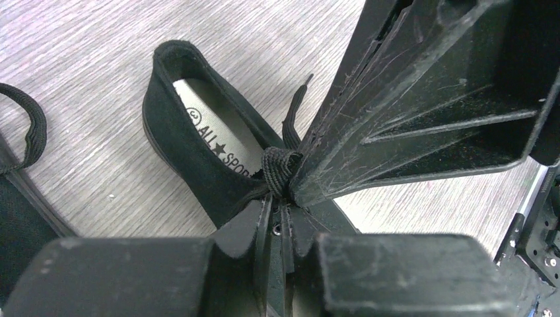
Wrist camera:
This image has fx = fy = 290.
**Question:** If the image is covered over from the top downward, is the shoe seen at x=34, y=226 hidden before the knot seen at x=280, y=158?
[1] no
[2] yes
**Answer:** [1]

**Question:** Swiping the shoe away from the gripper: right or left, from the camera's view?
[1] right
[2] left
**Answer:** [2]

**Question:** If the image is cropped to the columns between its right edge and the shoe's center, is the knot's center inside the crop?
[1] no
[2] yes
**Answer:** [2]

